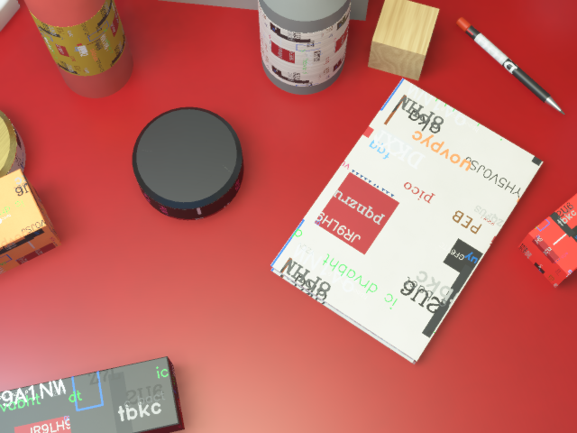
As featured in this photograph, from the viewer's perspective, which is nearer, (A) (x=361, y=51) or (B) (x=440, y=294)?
(B) (x=440, y=294)

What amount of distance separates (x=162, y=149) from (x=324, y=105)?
141mm

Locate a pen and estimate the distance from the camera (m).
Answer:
(507, 63), 0.779 m

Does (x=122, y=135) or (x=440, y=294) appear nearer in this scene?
(x=440, y=294)

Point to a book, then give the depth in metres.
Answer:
(407,219), 0.728 metres

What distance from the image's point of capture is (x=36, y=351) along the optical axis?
0.711 meters

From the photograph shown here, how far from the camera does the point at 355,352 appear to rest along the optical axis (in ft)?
2.329

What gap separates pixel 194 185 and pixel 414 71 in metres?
0.205

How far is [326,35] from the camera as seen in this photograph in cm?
69.4

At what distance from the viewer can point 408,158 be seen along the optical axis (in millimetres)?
744

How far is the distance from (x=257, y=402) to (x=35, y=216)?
0.213 metres

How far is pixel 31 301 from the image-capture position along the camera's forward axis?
0.723 metres

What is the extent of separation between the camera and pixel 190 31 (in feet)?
2.618

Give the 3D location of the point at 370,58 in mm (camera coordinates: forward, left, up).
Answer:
(772, -67, 129)

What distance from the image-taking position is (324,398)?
2.293 feet

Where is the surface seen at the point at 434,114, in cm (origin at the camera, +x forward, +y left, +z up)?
(75.6, -11.7, 8.2)

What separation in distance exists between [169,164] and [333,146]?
13.5 cm

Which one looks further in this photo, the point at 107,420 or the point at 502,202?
the point at 502,202

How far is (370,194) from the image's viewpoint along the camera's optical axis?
734mm
